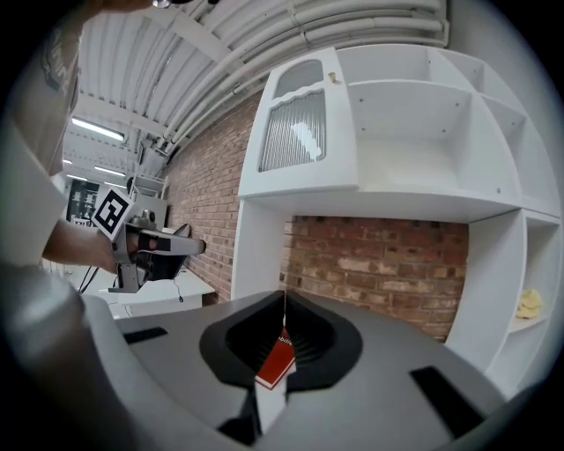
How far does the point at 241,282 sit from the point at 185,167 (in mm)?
2093

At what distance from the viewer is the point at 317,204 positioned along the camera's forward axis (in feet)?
1.145

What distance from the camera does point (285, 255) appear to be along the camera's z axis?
0.619 metres

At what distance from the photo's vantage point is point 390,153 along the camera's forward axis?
1.226 feet

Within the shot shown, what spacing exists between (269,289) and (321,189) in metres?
0.418

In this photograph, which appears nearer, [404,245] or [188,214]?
[404,245]

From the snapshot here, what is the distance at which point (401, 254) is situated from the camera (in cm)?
38.2

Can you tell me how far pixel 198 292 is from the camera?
731 millimetres

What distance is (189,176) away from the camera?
4.727ft

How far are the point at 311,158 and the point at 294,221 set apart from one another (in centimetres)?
37.8

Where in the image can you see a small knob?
[333, 77]

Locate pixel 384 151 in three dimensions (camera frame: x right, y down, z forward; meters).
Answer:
(0.370, -0.275, 0.385)

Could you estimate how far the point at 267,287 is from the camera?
473mm

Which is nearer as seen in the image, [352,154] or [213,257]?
[352,154]

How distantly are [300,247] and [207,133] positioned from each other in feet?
6.203

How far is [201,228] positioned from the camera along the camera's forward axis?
42.20 inches

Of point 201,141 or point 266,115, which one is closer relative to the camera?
point 266,115

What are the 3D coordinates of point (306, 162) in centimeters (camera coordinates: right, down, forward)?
(4.5, -13.2, 26.2)

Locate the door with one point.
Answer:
(295, 129)
